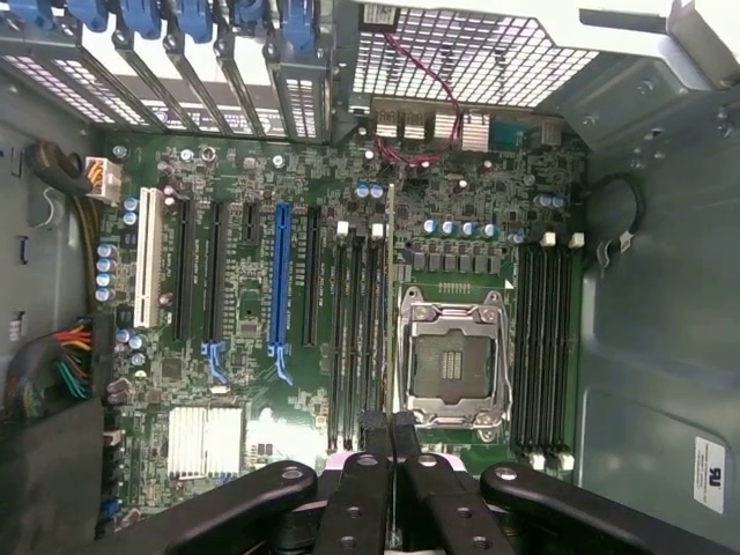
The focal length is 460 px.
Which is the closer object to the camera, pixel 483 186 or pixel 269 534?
pixel 269 534

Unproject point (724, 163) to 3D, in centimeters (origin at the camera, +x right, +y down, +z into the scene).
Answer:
(16.0, -5.4, 20.2)

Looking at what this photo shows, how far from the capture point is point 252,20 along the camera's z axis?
185 mm

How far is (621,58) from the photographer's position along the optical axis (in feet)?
0.64

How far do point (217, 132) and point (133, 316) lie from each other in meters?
0.13

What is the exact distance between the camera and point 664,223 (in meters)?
0.24

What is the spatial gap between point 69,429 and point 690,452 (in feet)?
1.02

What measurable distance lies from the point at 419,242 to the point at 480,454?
152 millimetres

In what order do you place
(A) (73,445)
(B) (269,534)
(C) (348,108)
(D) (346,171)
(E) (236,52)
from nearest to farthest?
1. (B) (269,534)
2. (E) (236,52)
3. (A) (73,445)
4. (C) (348,108)
5. (D) (346,171)

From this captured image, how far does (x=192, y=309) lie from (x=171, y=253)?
0.04 metres

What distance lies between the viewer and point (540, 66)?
22.5 centimetres

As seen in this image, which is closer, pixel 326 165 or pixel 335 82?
pixel 335 82

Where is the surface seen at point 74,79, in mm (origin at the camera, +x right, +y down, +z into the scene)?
(-142, -98, 217)

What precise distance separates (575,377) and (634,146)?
0.16m

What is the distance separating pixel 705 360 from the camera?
0.695 ft

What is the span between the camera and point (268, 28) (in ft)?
0.62

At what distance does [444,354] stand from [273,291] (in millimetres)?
121

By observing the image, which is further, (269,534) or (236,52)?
(236,52)

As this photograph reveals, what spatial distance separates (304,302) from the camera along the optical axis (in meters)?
0.30

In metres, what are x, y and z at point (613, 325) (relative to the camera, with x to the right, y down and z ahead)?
(0.157, 0.027, 0.290)

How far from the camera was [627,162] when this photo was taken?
0.27 meters

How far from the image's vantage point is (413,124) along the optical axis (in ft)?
0.96

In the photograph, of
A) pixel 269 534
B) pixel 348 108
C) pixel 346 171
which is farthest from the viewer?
pixel 346 171
